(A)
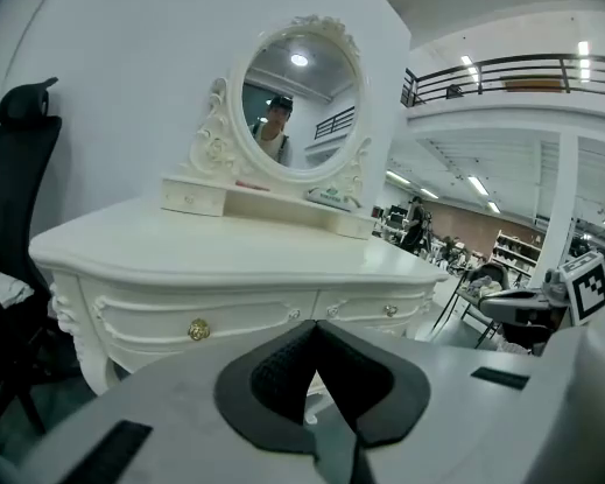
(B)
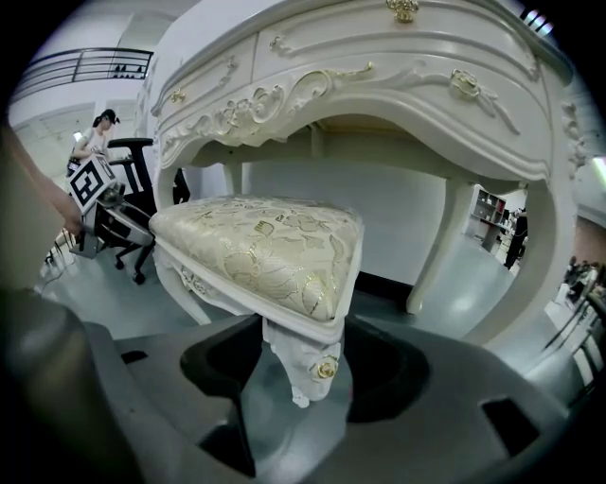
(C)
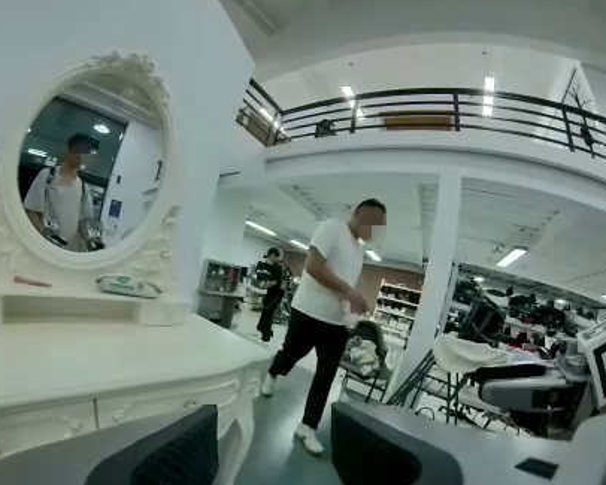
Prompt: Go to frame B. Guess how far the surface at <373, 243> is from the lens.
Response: 21.4 inches

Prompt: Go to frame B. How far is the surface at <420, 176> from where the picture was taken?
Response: 14.8 inches

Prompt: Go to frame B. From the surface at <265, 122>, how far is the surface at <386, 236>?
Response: 21.1 inches

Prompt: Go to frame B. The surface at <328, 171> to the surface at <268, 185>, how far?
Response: 11.7 inches

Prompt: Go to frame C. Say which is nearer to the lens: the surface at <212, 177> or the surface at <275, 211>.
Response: the surface at <212, 177>

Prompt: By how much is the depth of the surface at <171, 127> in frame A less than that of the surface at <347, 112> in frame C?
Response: 110.8 inches

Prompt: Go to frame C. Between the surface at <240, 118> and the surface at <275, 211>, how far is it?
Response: 84.4 inches

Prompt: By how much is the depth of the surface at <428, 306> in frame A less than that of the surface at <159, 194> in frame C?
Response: 6.8 inches

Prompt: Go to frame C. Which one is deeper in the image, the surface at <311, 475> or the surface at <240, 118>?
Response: the surface at <240, 118>

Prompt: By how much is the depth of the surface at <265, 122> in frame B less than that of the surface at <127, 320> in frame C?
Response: 15.4 inches

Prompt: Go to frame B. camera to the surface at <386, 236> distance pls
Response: 20.1 inches

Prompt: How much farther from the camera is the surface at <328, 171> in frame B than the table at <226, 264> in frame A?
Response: 10.7 inches

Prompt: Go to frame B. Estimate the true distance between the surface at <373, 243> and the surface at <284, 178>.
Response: 18.5 inches

